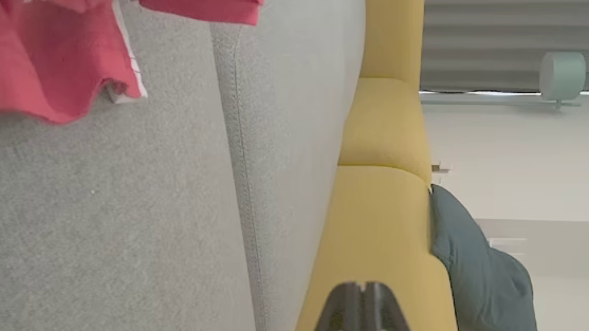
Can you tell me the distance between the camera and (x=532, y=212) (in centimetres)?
206.6

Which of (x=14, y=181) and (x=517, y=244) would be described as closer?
(x=14, y=181)

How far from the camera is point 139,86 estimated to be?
0.249m

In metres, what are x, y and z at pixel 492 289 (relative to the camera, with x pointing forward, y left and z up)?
(1.340, -0.541, -0.334)

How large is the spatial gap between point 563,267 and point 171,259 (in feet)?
7.079

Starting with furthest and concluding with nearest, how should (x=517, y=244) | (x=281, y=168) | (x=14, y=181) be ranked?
1. (x=517, y=244)
2. (x=281, y=168)
3. (x=14, y=181)

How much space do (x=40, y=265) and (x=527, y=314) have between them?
55.16 inches

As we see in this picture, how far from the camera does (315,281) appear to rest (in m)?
1.126

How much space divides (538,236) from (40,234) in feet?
7.025

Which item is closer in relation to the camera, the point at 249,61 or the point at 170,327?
the point at 170,327

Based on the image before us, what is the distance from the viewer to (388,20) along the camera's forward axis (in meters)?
2.793

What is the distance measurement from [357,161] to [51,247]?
167.3cm

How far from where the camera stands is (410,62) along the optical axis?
2.828m

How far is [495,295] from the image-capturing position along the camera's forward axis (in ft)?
4.441

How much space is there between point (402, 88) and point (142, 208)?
252.9 cm

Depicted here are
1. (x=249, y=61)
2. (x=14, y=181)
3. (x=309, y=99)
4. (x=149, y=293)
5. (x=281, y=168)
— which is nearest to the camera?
(x=14, y=181)

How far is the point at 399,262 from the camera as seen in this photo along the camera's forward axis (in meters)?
1.199

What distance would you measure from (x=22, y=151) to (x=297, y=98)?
635 mm

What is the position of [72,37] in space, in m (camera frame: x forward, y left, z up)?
(0.189, 0.073, 0.041)

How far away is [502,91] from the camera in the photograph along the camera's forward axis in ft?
12.299

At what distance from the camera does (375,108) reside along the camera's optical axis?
2.322 m

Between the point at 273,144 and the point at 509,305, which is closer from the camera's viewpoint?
the point at 273,144

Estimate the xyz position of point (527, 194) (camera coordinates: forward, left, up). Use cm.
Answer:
(222.5, -103.7, -11.8)
